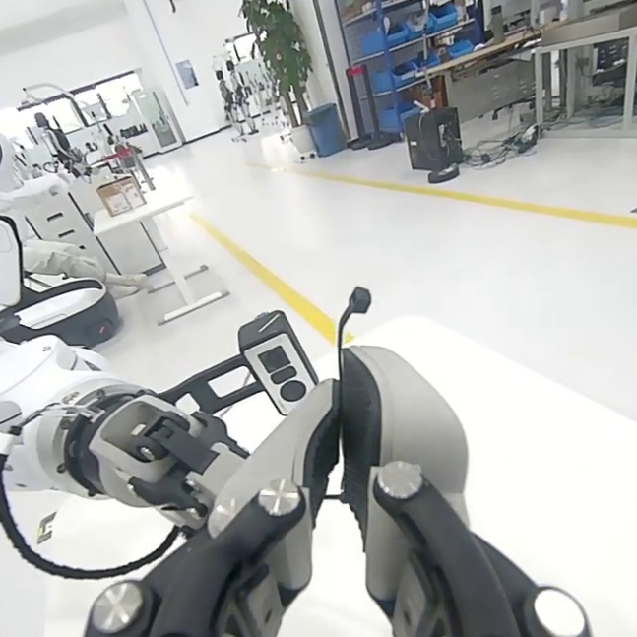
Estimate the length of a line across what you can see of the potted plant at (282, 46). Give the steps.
Real size ≈ 51.3 cm
Edges: (259, 57), (303, 38)
Apparent size = √((303 − 259)² + (57 − 38)²) = 48 px
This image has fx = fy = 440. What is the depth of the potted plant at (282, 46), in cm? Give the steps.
Depth = focal length × real size / apparent size = 440 × 51.3 / 48 = 470.2 cm
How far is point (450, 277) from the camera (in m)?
2.203
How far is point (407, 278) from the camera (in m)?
2.327
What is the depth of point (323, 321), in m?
2.203
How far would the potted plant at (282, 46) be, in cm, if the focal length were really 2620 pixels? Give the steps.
Depth = focal length × real size / apparent size = 2620 × 51.3 / 48 = 2800.1 cm
